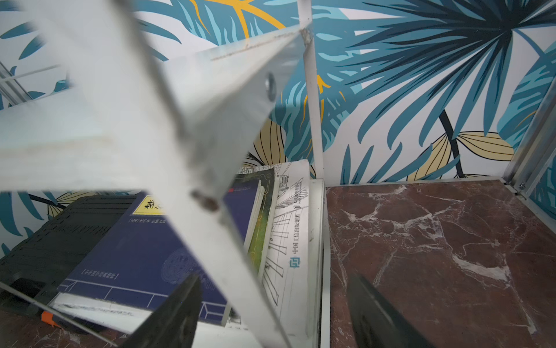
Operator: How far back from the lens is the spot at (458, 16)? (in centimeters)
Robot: Looks like 31.9 centimeters.
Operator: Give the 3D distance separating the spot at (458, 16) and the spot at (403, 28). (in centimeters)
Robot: Best guess: 7.9 centimeters.
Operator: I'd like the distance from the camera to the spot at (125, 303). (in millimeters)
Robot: Estimated at 165 millimeters.
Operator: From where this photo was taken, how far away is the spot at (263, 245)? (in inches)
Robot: Maybe 7.8 inches.
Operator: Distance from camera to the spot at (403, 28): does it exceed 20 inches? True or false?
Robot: False
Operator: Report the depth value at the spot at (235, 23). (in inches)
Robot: The spot at (235, 23) sits about 14.9 inches away.
